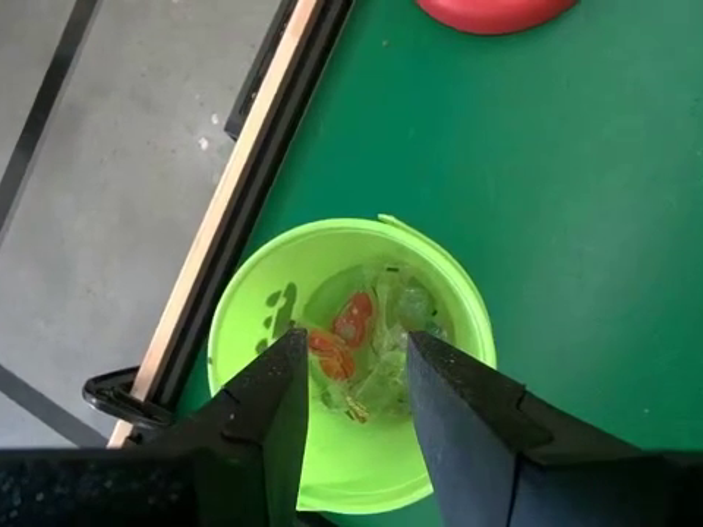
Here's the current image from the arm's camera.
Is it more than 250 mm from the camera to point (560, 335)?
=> yep
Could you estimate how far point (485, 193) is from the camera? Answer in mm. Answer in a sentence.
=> Looking through the camera, point (485, 193) is about 344 mm away.
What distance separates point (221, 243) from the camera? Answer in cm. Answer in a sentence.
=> Looking through the camera, point (221, 243) is about 36.0 cm away.
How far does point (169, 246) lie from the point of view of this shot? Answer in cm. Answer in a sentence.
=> The distance between the lens and point (169, 246) is 127.8 cm.
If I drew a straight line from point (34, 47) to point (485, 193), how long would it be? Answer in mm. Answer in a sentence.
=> Going straight from point (34, 47) to point (485, 193) covers 1614 mm.
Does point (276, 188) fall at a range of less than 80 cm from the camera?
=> yep
